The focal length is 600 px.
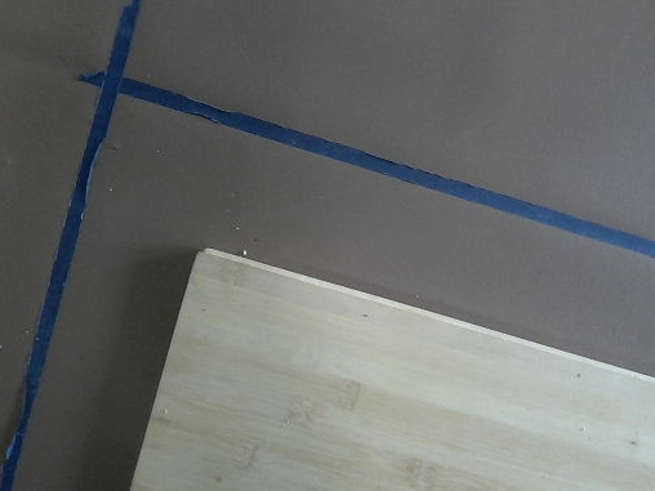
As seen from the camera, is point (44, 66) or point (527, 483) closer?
point (44, 66)

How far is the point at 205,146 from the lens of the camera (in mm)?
372

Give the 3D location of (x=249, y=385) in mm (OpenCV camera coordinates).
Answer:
(-49, 88, 376)

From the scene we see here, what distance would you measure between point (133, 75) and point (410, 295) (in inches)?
8.63

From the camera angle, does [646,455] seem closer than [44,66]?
No

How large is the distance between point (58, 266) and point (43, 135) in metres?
0.08

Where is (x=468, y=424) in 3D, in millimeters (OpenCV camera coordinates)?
(92, 117, 384)

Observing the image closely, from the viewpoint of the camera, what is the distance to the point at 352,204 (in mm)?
379

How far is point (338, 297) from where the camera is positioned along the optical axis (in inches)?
14.71

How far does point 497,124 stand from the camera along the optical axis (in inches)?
14.80

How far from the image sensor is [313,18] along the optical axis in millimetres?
366

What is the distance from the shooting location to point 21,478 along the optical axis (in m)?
0.39

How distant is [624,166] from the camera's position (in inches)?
15.00

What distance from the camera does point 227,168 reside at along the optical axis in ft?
1.23

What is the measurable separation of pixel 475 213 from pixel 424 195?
0.115 feet

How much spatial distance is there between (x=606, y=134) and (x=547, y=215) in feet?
0.21

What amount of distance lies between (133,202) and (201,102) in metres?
0.07

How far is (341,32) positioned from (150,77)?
119 mm

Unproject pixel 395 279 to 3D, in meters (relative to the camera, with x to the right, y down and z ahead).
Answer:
(0.044, 0.022, 0.385)

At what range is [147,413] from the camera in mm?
388
